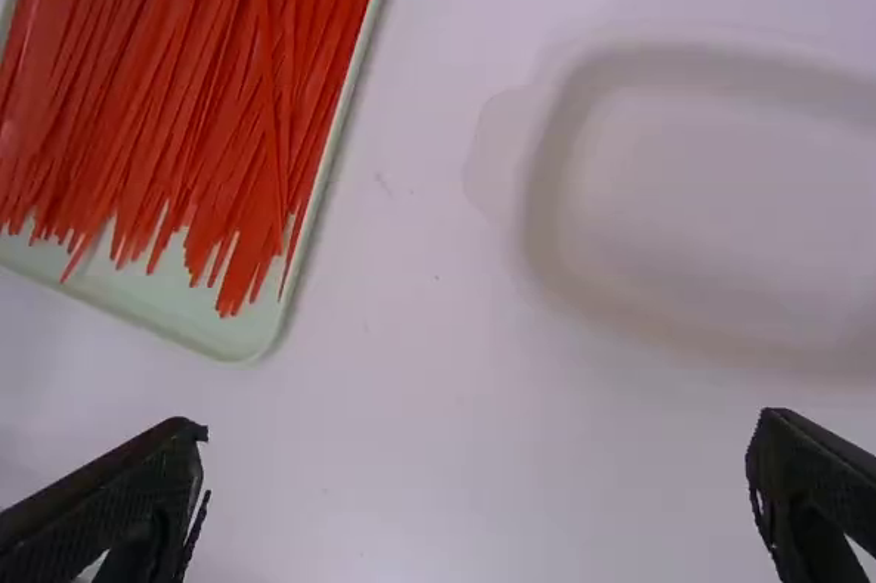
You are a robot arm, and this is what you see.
lens-to-tray seen at [198, 332] distance: 13.8 inches
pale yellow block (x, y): not in frame
the white dish seen at [731, 207] along-axis distance ahead of gripper: 7.4 inches
